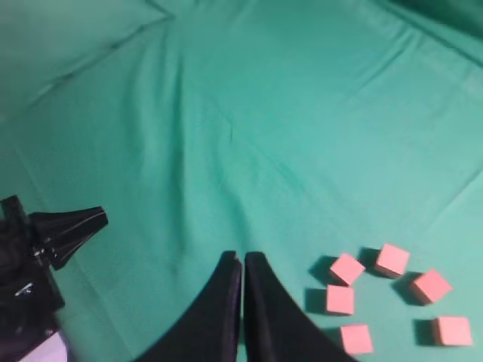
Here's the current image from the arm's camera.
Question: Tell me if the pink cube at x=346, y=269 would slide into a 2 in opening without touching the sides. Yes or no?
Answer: yes

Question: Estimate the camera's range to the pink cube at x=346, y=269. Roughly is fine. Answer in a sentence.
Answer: The pink cube at x=346, y=269 is at a depth of 18 in.

